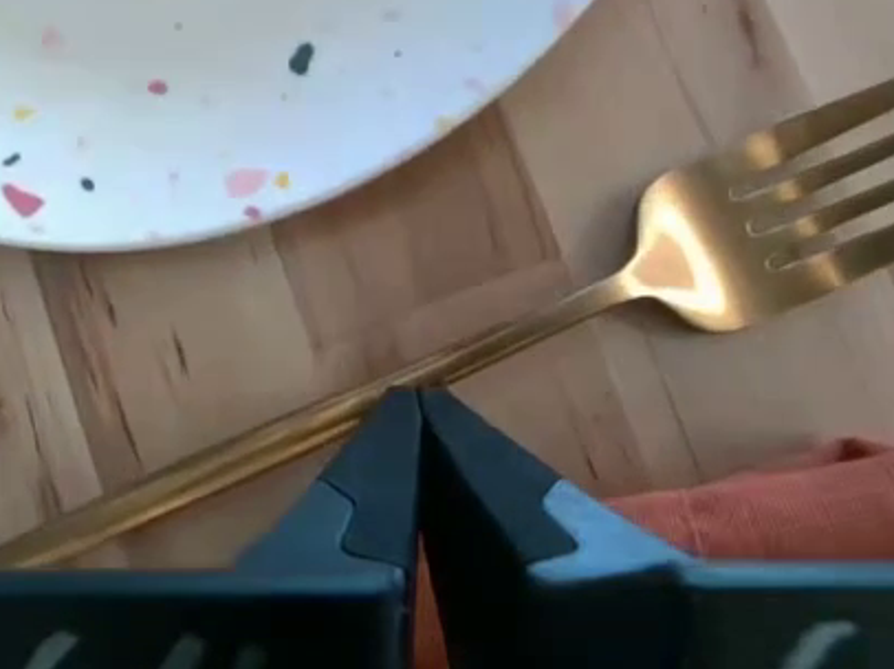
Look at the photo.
Where the plate at <144, 51> currently is, that's where the gold fork at <694, 260> should go; what's the move in the camera's left/right, up/down and forward/back directions? (Unit: cm)

left 9.2, then up 3.9, then forward 1.6

Looking at this image, is the napkin at <829, 505> placed to the right or the left of the gold fork at <694, 260>?

right

Using the napkin at <829, 505> as the anchor, which vertical direction in the image is the plate at <144, 51>? Answer up or down.

up

